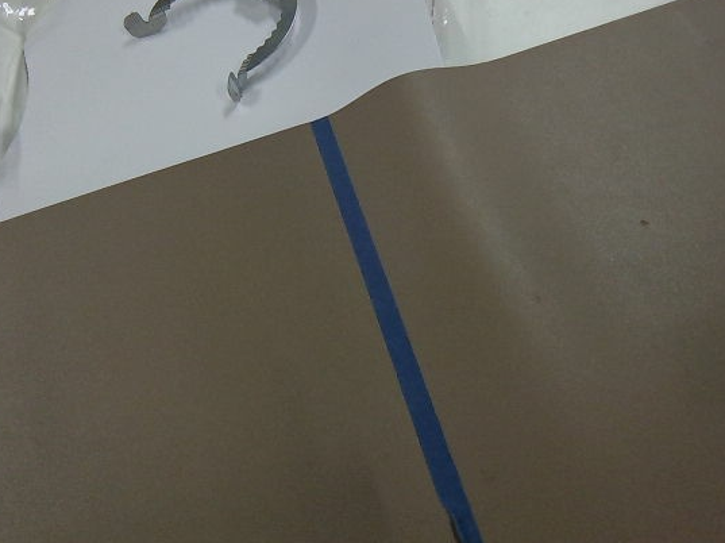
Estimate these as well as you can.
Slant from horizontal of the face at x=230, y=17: 2 deg
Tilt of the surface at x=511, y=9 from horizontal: 2 deg
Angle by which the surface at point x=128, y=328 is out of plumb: 90 deg
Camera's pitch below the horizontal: 63 deg
